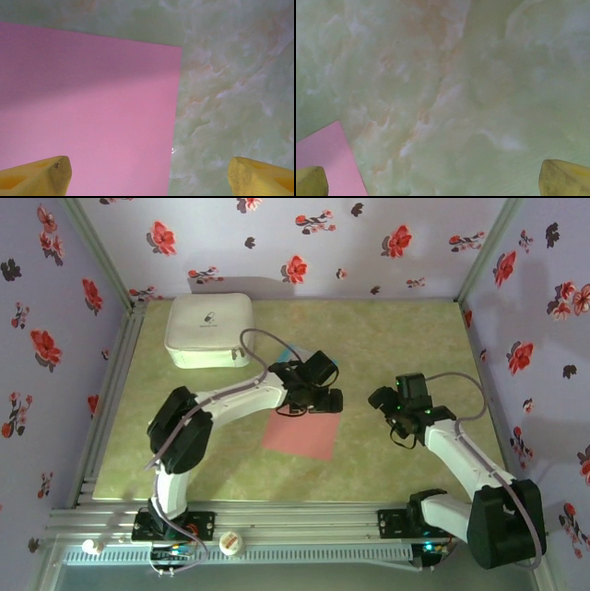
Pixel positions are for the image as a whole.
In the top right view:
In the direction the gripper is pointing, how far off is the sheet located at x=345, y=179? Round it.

The sheet located at x=345, y=179 is 9 cm ahead.

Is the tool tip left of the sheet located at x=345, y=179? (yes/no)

No.

